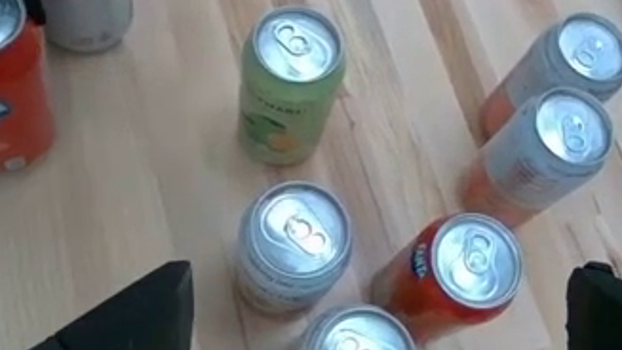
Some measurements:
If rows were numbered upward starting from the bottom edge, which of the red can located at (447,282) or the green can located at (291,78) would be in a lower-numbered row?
the red can
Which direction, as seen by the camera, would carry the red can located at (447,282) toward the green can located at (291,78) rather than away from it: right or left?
left
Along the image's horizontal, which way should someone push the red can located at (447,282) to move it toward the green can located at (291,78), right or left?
left
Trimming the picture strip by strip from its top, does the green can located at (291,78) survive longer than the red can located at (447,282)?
no
